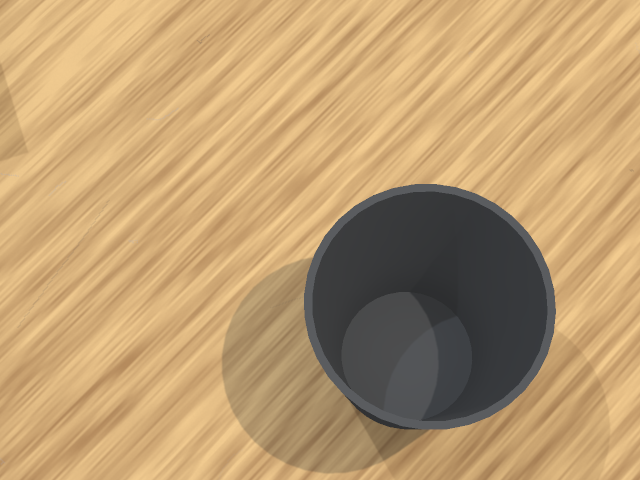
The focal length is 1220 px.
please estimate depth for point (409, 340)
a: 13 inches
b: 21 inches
b
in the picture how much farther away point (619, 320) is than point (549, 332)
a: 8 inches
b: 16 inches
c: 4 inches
c
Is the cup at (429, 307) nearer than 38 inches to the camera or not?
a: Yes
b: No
a
